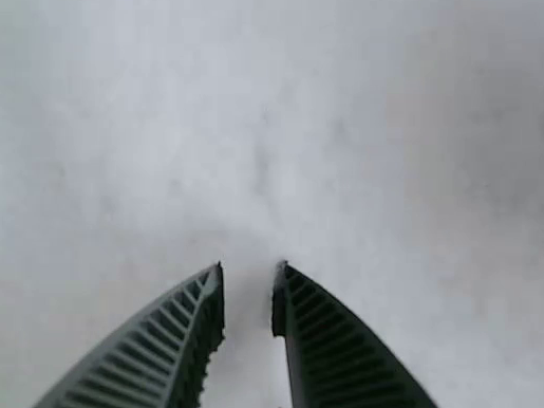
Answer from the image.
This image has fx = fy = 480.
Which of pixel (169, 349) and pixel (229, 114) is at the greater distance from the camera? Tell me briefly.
Between pixel (169, 349) and pixel (229, 114), the greater distance from the camera belongs to pixel (229, 114).
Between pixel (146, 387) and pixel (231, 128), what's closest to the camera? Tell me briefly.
Between pixel (146, 387) and pixel (231, 128), the lens is nearest to pixel (146, 387).
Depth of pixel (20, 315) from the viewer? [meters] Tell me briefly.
The camera is separated from pixel (20, 315) by 0.142 meters.
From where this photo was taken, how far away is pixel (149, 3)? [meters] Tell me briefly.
From the viewpoint of this photo, pixel (149, 3) is 0.136 meters away.
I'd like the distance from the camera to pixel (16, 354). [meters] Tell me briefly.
Relative to the camera, pixel (16, 354) sits at a depth of 0.143 meters.
